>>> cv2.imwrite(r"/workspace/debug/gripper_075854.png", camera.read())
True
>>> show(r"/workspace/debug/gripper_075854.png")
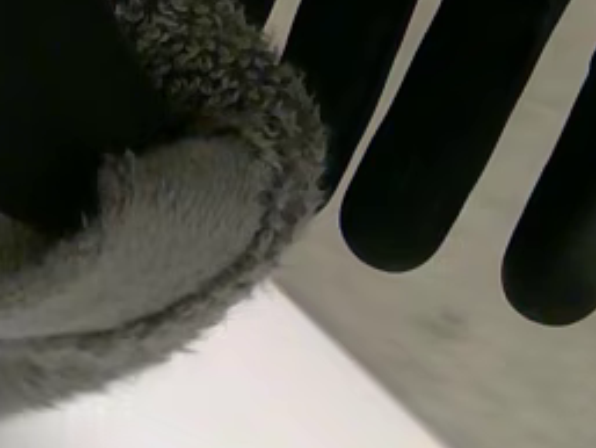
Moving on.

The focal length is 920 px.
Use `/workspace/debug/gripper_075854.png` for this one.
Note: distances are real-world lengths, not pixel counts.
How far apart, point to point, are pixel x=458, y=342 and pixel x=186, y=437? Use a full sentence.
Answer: The distance of pixel x=458, y=342 from pixel x=186, y=437 is about 0.286 m.
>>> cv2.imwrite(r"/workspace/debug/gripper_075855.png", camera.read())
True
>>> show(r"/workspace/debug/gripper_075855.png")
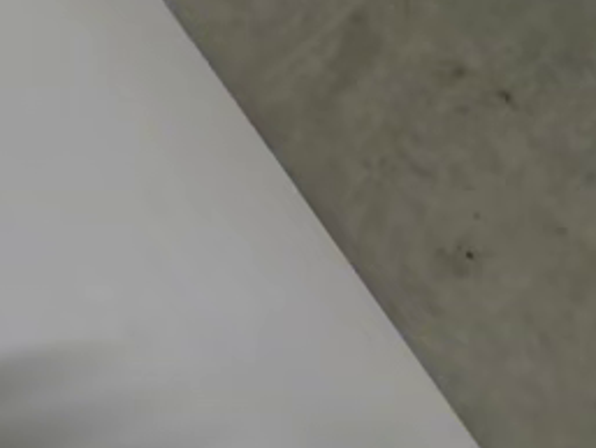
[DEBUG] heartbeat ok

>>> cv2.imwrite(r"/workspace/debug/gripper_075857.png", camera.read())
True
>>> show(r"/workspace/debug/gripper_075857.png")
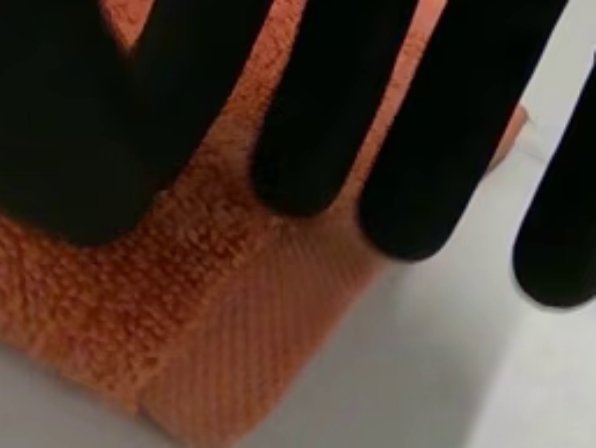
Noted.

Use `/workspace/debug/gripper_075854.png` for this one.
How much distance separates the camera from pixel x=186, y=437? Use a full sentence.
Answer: Pixel x=186, y=437 sits 0.466 m from the camera.
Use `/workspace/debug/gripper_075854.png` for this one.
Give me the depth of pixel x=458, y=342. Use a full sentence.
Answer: The depth of pixel x=458, y=342 is 0.689 m.
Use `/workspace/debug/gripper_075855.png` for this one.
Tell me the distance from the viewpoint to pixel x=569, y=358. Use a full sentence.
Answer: Pixel x=569, y=358 appears at a camera distance of 0.655 m.
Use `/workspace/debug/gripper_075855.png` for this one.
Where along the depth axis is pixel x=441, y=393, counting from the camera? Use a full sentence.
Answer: The depth of pixel x=441, y=393 is 0.687 m.
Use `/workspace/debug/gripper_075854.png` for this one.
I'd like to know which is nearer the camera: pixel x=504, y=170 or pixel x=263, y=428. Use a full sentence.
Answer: Looking at pixel x=504, y=170 and pixel x=263, y=428, the camera sits closer to pixel x=263, y=428.
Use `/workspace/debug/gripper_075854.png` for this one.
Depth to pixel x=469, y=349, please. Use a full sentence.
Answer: The range from the camera to pixel x=469, y=349 is 0.686 m.
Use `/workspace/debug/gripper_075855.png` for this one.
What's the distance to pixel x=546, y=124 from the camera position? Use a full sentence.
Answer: Pixel x=546, y=124 appears at a camera distance of 0.664 m.
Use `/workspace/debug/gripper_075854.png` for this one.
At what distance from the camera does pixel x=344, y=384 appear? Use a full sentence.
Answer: Pixel x=344, y=384 sits 0.645 m from the camera.
